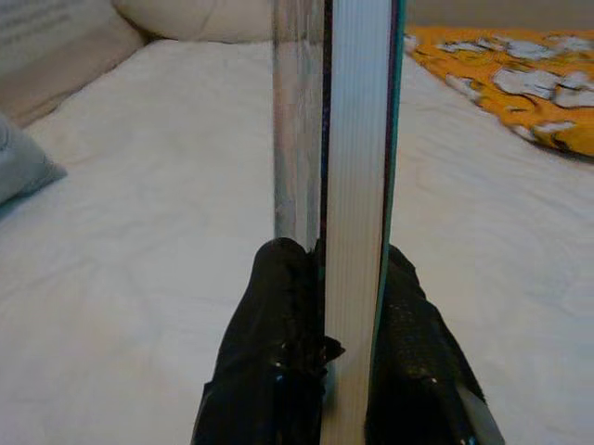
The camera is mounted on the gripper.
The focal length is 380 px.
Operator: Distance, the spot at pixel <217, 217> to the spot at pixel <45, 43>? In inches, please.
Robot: Approx. 23 inches
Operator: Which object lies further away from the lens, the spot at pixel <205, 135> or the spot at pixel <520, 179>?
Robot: The spot at pixel <205, 135>
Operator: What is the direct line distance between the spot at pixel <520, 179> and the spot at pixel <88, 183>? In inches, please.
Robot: Approx. 20 inches
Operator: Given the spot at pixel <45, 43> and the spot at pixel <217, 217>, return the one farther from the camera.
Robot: The spot at pixel <45, 43>
